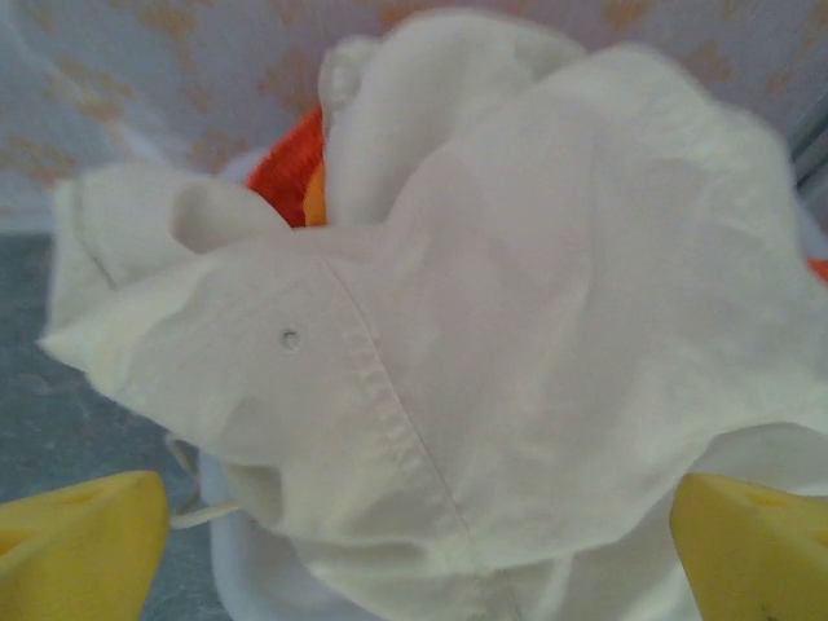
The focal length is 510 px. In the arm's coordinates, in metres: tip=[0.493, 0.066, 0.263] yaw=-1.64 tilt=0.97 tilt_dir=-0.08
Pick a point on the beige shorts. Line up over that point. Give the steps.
Beige shorts: at (518, 324)
Where the gripper would land: (419, 524)
Gap right in the image ~ 0.031 m
Gap up in the image ~ 0.056 m
Image right, in the arm's axes = (cos(yaw), sin(yaw)) = (cos(-1.64), sin(-1.64)) = (-0.069, -0.998)
Image up, in the arm's axes = (-sin(yaw), cos(yaw)) = (0.998, -0.069)
Move = gap right * image right + gap up * image up = 0.031 * (-0.069, -0.998) + 0.056 * (0.998, -0.069) = (0.054, -0.035) m
Goal = tip + move = (0.493, 0.066) + (0.054, -0.035) = (0.547, 0.031) m
Length of the move = sqrt(0.054**2 + (-0.035)**2) = 0.064 m
Already lined up (within 0.02 m)? 0.064 >= 0.02, so no
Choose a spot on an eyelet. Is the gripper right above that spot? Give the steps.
Eyelet: at (287, 339)
Where the gripper would land: (419, 524)
Gap right in the image ~ -0.035 m
Gap up in the image ~ 0.045 m
Image right, in the arm's axes = (cos(yaw), sin(yaw)) = (cos(-1.64), sin(-1.64)) = (-0.069, -0.998)
Image up, in the arm's axes = (-sin(yaw), cos(yaw)) = (0.998, -0.069)
Move = gap right * image right + gap up * image up = -0.035 * (-0.069, -0.998) + 0.045 * (0.998, -0.069) = (0.047, 0.032) m
Goal = tip + move = (0.493, 0.066) + (0.047, 0.032) = (0.540, 0.098) m
Length of the move = sqrt(0.047**2 + 0.032**2) = 0.057 m
Lined up (within 0.02 m)? 0.057 >= 0.02, so no
